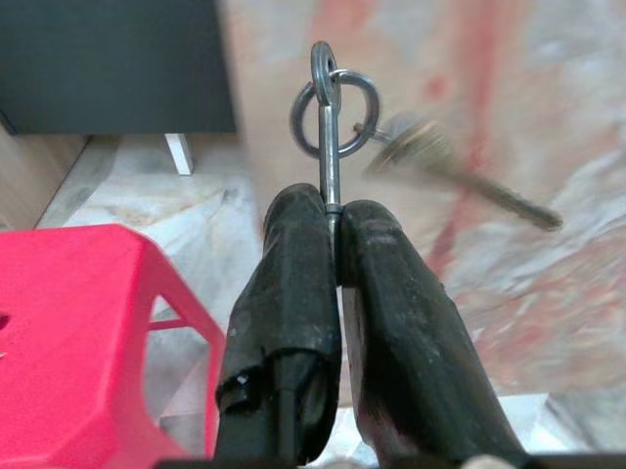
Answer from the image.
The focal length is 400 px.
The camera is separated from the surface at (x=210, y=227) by 44.9 inches.
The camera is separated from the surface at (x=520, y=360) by 17.5 inches.
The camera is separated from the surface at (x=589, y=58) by 8.4 inches.
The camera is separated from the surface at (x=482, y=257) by 12.5 inches.
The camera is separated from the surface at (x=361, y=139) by 5.6 inches.
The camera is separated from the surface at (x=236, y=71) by 8.1 inches.
